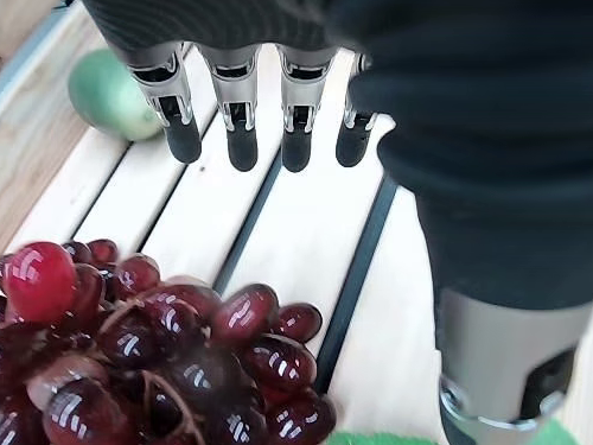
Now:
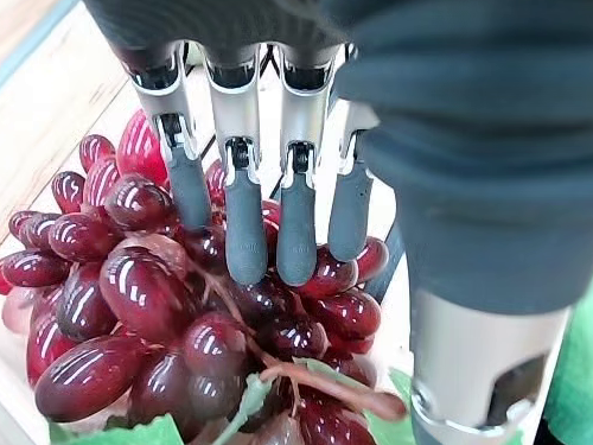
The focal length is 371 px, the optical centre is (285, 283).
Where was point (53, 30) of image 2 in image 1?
out of view
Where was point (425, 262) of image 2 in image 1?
on the gripper
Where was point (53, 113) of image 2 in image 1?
out of view
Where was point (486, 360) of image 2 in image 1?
on the gripper
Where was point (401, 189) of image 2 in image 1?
on the gripper
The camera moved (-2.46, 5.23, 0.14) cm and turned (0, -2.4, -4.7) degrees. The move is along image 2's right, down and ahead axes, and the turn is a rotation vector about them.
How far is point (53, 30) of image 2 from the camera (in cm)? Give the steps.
In image 1: out of view, so can't triangulate
Depth by eye ~ 28.1 cm
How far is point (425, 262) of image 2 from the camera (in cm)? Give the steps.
In image 1: it moves with the camera, so can't triangulate
Depth by eye ~ 6.0 cm
